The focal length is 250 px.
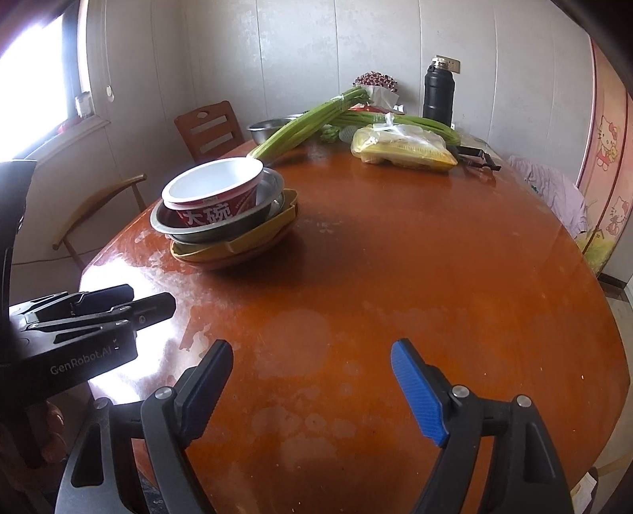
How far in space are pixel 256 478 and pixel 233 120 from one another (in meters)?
1.49

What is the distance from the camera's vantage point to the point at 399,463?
102mm

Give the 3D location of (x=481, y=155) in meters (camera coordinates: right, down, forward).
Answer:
(0.463, -0.298, 0.529)

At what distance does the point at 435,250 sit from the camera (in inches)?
9.89

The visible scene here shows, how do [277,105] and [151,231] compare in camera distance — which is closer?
[151,231]

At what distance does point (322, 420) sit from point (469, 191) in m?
0.44

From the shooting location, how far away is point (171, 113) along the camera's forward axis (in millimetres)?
1001

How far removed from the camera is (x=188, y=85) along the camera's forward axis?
104.0 centimetres

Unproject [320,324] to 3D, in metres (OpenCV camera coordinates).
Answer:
(0.003, 0.054, 0.188)

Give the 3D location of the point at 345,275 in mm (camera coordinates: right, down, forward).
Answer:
(27, 17, 228)

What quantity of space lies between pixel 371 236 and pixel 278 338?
0.517 ft

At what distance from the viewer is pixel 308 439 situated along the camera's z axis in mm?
120

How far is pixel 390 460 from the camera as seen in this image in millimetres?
105

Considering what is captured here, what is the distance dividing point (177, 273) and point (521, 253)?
17.13 inches

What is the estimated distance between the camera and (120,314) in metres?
0.10

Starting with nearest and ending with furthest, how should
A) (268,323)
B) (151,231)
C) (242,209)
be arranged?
1. (268,323)
2. (242,209)
3. (151,231)

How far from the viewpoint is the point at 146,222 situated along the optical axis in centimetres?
35.2

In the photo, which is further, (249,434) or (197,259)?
(197,259)

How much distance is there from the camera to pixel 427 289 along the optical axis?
0.21 meters

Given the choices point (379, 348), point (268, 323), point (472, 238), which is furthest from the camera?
point (472, 238)

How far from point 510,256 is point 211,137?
1.30 meters

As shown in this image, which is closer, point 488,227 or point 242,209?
point 242,209

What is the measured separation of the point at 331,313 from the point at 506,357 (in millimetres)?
161
